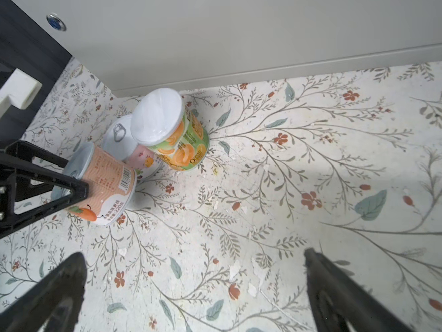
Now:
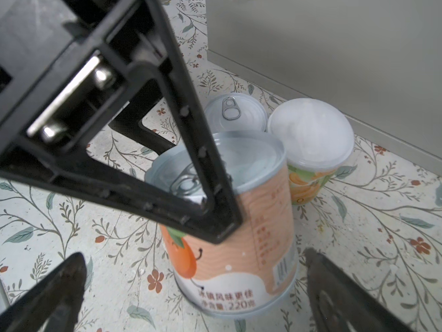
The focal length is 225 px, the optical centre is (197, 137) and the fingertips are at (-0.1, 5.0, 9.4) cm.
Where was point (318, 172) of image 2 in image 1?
[167, 138]
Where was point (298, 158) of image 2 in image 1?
[149, 139]
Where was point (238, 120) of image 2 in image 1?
[125, 135]
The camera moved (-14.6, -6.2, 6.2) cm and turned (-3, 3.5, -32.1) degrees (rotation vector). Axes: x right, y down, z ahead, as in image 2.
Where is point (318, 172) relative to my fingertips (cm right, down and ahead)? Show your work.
In image 1: (167, 138)
Lens distortion: small
With the camera's turn undone = (167, 138) rotated by (3, -3.5, 32.1) degrees = (161, 107)
Parallax in x = 161 - 318 = -157 px
Pixels from centre = 161 - 197 = -36 px
Depth = (focal length × move right - pixels from centre × move ahead) / parallax = (225 × (-14.6) - (-36) × 6.2) / (-157) = (-3285 - (-223.2)) / (-157) = -3061.8 / (-157) = 19.5 cm
Right of the camera = (x - centre x) × depth / focal length = (318 - 197) × 19.5 / 225 = 10.5 cm
Down from the camera = (y - centre y) × depth / focal length = (172 - 137) × 19.5 / 225 = 3.0 cm
Offset = (right, down, depth) - fingertips = (10.5, 3.0, 19.5) - (-0.1, 5.0, 9.4) = (10.6, -2.0, 10.1) cm
Between the fingers? no
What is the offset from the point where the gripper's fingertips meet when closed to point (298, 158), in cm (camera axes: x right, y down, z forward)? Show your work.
In image 1: (149, 139)
Lens distortion: small
With the camera's turn undone = (149, 139) rotated by (3, -3.5, 32.1) degrees = (145, 98)
Parallax in x = 145 - 298 = -153 px
Pixels from centre = 145 - 197 = -52 px
Depth = (focal length × move right - pixels from centre × move ahead) / parallax = (225 × (-14.6) - (-52) × 6.2) / (-153) = (-3285 - (-322.4)) / (-153) = -2962.6 / (-153) = 19.4 cm
Right of the camera = (x - centre x) × depth / focal length = (298 - 197) × 19.4 / 225 = 8.7 cm
Down from the camera = (y - centre y) × depth / focal length = (158 - 137) × 19.4 / 225 = 1.8 cm
Offset = (right, down, depth) - fingertips = (8.7, 1.8, 19.4) - (-0.1, 5.0, 9.4) = (8.8, -3.2, 10.0) cm
Between the fingers? no
